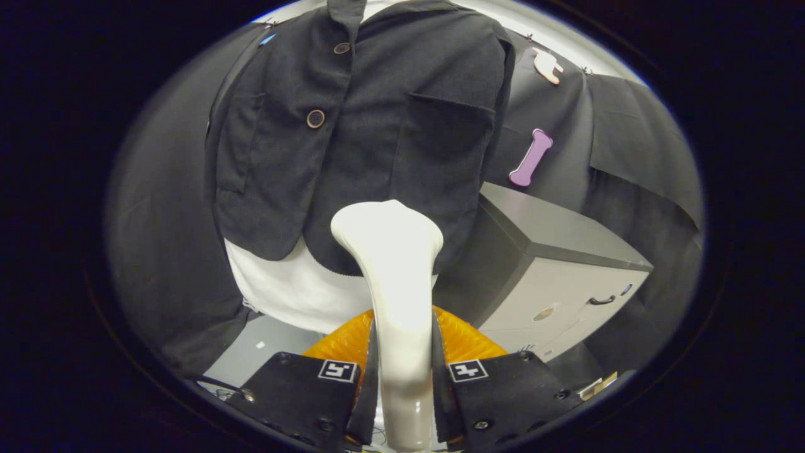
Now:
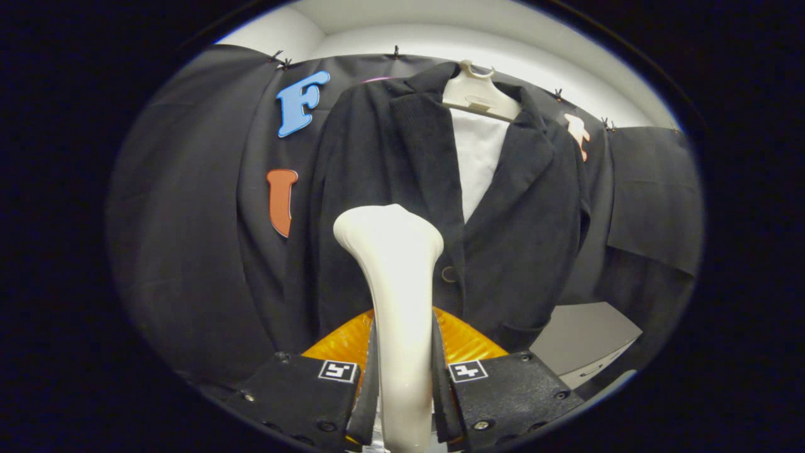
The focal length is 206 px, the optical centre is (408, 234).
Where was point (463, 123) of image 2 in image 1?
out of view
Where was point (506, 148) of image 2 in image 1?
out of view
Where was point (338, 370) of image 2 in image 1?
on the gripper
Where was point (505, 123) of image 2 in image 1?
out of view
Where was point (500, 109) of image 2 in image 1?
out of view
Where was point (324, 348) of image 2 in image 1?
on the gripper
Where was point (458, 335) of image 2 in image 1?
on the gripper
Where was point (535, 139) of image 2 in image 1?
out of view
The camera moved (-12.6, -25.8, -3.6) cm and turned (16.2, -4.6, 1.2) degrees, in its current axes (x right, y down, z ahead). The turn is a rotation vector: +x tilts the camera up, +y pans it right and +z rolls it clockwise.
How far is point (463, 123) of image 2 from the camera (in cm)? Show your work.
In image 1: out of view, so can't triangulate
Depth ≈ 22.1 cm
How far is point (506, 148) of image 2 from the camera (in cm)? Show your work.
In image 1: out of view, so can't triangulate
Depth ≈ 21.4 cm
